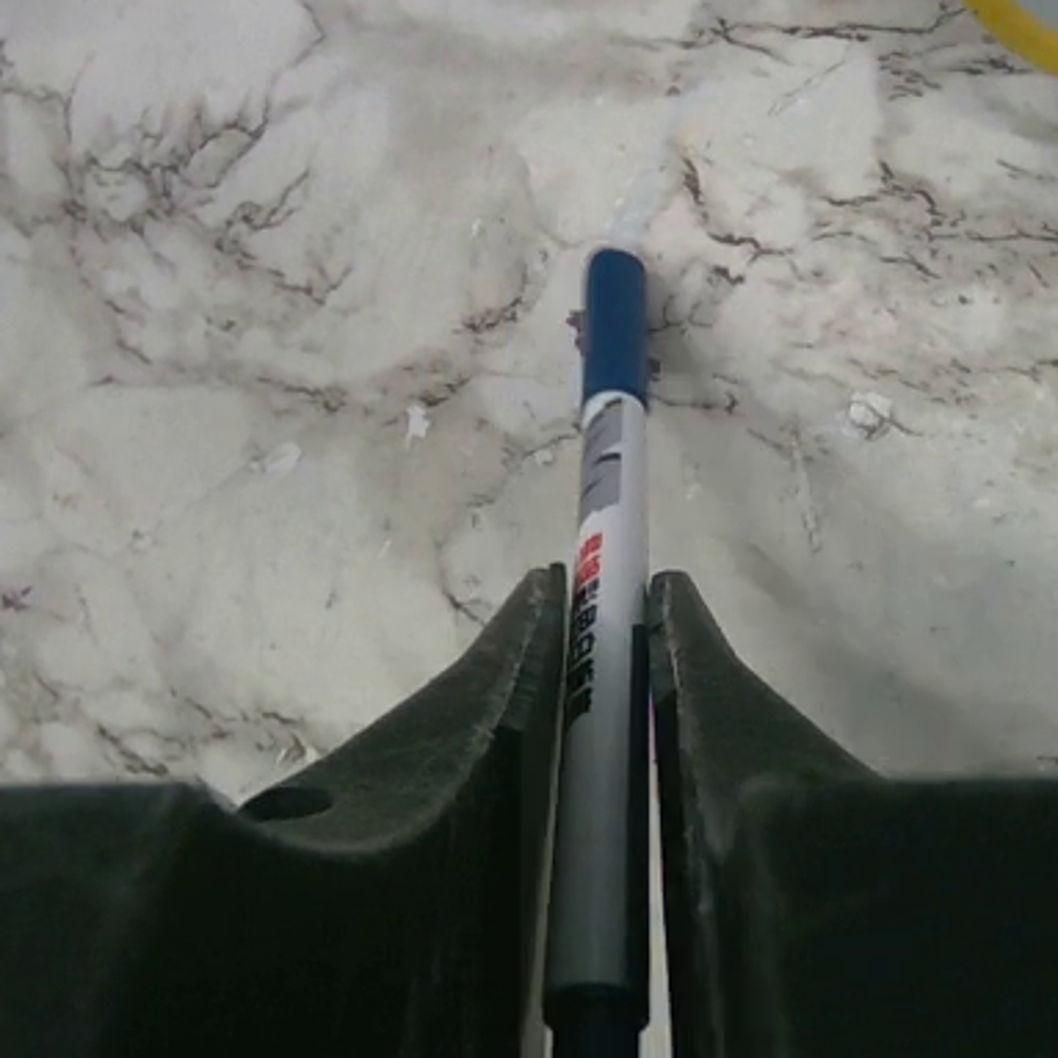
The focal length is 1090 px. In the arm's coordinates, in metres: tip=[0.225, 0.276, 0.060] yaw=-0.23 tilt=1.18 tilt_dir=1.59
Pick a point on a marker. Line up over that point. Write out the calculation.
Marker: at (595, 990)
Where the gripper would land: (612, 600)
Error right in the image ≈ 0.022 m
Error up in the image ≈ -0.040 m
Image right, in the arm's axes = (cos(yaw), sin(yaw)) = (cos(-0.23), sin(-0.23)) = (0.974, -0.228)
Image up, in the arm's axes = (-sin(yaw), cos(yaw)) = (0.228, 0.974)
Move = error right · image right + error up · image up = 0.022 · (0.974, -0.228) + (-0.040) · (0.228, 0.974) = (0.012, -0.044) m
Goal = tip + move = (0.225, 0.276) + (0.012, -0.044) = (0.237, 0.232) m
Length of the move = √(0.012² + (-0.044)²) = 0.046 m
Already lined up (within 0.02 m)? 0.046 ≥ 0.02, so no
